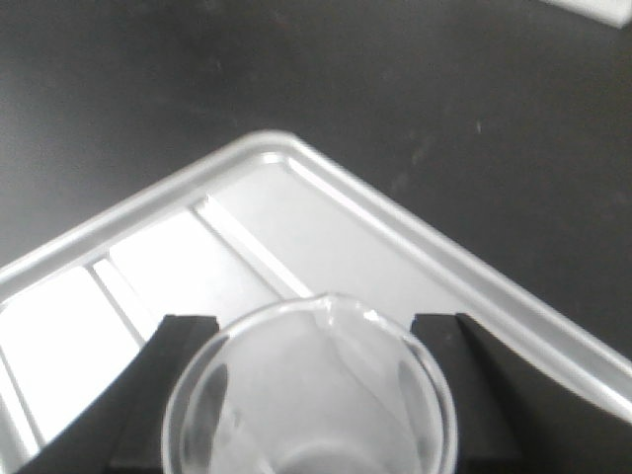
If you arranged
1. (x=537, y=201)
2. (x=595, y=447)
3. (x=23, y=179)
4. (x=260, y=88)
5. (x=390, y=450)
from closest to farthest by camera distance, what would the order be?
(x=595, y=447)
(x=390, y=450)
(x=537, y=201)
(x=23, y=179)
(x=260, y=88)

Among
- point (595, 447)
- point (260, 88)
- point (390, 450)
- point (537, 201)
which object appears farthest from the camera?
point (260, 88)

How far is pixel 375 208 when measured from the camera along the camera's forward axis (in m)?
0.194

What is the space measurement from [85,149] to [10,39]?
0.166m

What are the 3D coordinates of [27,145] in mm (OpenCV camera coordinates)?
(-144, -38, 245)

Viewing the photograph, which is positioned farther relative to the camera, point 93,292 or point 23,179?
point 23,179

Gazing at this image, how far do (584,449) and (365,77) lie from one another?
0.237m

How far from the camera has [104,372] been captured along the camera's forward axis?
0.153m

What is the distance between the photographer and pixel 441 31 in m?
0.308

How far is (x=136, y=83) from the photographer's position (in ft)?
0.926

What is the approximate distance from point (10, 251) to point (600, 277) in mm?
223

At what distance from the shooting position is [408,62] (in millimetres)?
282

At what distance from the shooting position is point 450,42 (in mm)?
296

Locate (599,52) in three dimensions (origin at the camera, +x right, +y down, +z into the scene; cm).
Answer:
(16.0, -9.5, 27.8)

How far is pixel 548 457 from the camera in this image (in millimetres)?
65

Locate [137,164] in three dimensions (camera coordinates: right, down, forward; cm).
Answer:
(-8.3, -2.7, 22.9)

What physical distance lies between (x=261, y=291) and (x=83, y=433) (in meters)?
0.099

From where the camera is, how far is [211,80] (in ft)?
0.919

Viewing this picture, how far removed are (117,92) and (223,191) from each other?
0.116m

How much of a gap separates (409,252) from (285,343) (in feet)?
0.270

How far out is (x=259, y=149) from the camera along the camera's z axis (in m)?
0.224

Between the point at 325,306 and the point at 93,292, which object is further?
the point at 93,292

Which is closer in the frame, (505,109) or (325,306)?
(325,306)
